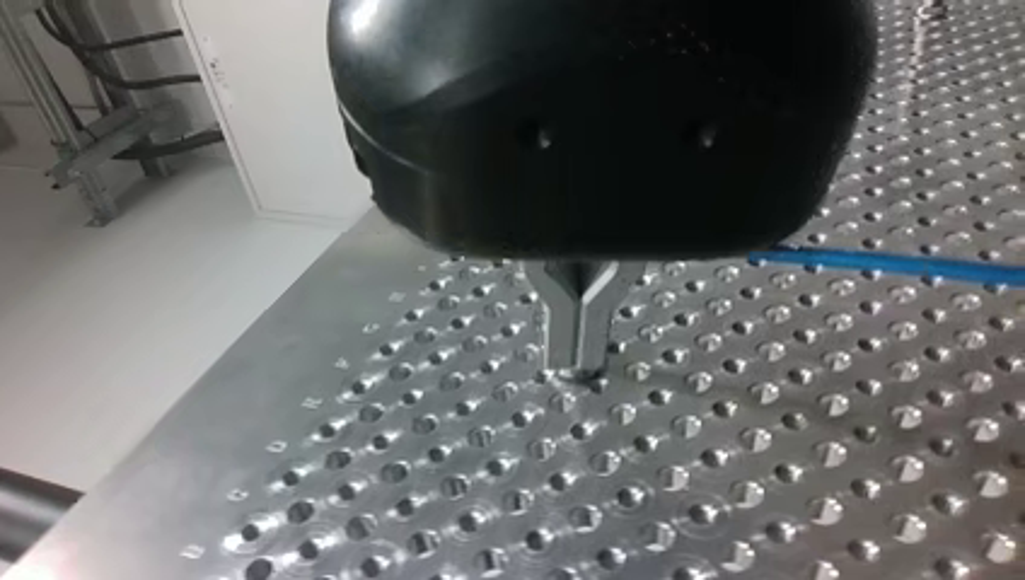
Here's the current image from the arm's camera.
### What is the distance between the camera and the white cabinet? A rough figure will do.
Estimated at 142 centimetres.

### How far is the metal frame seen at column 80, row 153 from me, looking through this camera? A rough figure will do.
It's about 166 centimetres away.

